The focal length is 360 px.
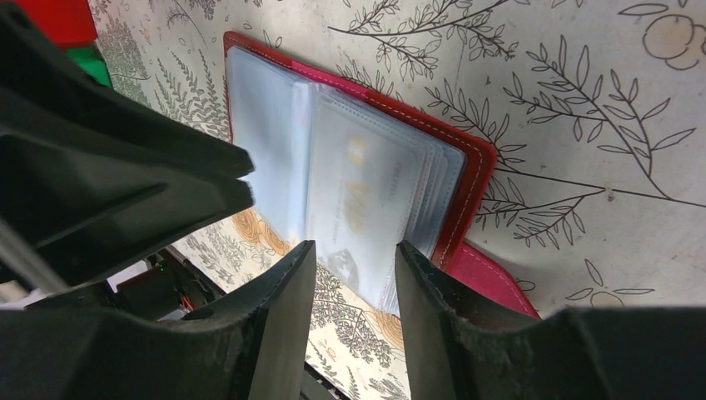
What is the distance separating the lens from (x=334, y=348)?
0.25m

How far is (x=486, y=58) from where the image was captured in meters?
0.11

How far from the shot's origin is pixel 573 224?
4.36 inches

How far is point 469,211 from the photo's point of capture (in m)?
0.13

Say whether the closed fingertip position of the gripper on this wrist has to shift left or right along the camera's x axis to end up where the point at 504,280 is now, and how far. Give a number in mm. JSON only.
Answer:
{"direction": "right", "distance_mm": 55}

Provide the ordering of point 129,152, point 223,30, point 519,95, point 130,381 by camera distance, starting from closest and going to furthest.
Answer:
point 130,381
point 519,95
point 129,152
point 223,30

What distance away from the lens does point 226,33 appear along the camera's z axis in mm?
197

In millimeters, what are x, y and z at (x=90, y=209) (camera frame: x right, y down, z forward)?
(-104, 2, 140)

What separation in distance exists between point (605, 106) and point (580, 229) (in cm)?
3.7

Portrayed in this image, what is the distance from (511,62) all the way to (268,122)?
0.391ft

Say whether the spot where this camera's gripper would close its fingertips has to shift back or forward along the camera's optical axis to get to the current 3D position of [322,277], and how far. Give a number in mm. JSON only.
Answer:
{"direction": "forward", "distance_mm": 77}

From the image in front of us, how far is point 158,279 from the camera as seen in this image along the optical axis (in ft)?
1.43

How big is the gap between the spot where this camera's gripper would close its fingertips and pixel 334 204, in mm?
29

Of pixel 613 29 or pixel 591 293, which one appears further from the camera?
pixel 591 293

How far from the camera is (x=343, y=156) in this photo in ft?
0.51

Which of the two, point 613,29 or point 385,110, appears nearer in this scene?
point 613,29

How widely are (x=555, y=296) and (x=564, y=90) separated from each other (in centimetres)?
6.9

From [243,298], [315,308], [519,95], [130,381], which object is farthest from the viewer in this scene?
[315,308]

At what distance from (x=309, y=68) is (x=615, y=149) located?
0.12 m

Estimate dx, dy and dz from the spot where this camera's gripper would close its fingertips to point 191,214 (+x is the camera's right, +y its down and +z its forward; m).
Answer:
(-0.071, -0.014, 0.006)

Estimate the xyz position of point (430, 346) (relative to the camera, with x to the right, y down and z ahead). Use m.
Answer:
(0.016, 0.031, 0.077)

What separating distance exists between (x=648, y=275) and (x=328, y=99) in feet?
0.41

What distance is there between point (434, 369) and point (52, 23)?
42.9 cm

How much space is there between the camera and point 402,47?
128 millimetres

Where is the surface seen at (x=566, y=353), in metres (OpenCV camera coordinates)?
(0.020, 0.014, 0.033)

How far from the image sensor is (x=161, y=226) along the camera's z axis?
154mm

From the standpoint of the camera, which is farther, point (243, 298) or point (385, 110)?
point (385, 110)
